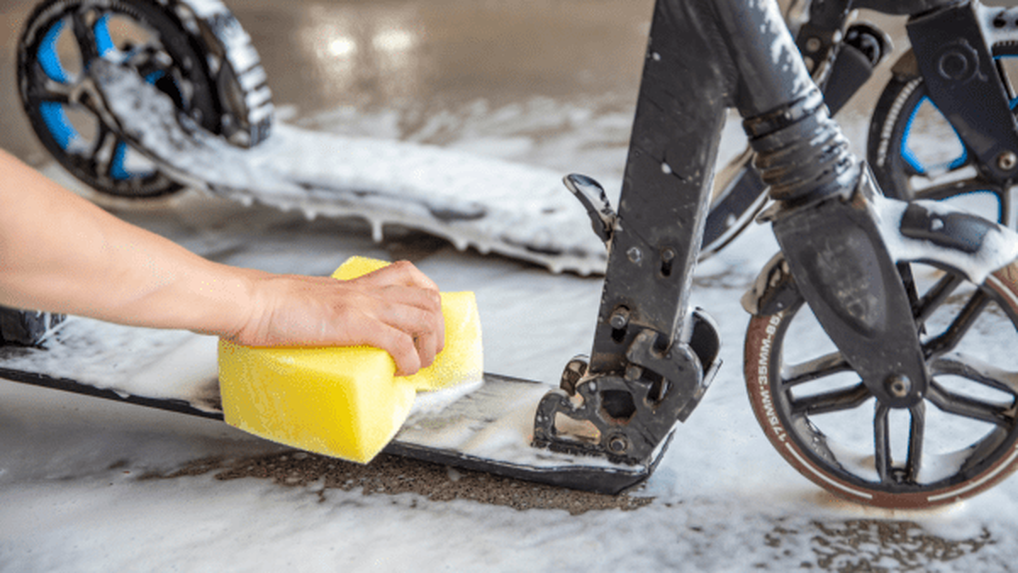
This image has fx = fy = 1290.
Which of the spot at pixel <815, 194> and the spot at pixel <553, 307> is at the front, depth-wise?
the spot at pixel <815, 194>
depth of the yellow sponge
764 mm
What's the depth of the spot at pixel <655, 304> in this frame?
770 mm
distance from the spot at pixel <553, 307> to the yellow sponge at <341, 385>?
393 mm
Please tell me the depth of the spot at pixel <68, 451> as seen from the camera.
918 mm
